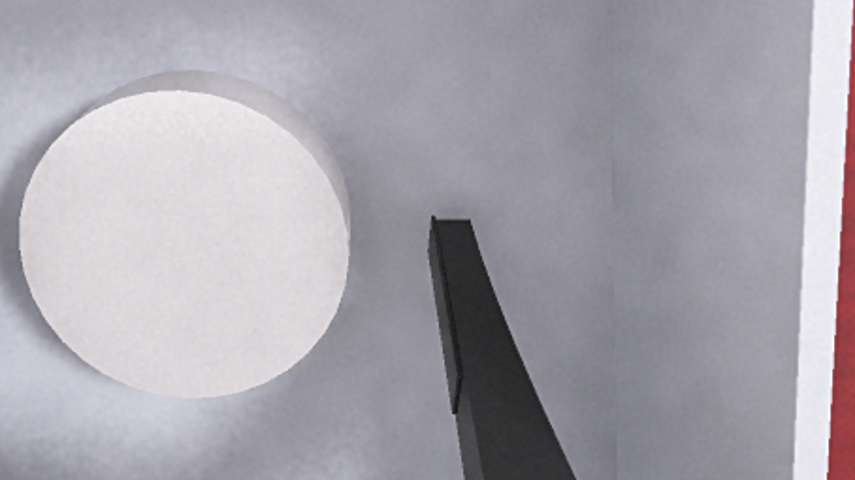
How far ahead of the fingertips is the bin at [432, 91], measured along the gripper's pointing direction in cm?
1.0 cm
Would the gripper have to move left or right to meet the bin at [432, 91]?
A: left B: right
B: right
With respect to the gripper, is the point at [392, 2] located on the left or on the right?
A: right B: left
A: right
